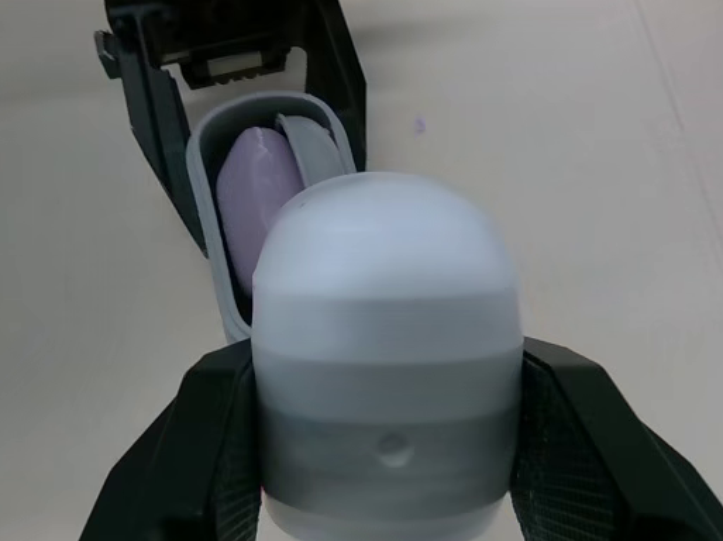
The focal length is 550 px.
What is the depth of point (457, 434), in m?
0.08
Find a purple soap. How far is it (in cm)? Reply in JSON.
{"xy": [260, 179], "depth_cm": 14.4}
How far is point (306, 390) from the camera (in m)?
0.08
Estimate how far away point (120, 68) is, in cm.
16.1
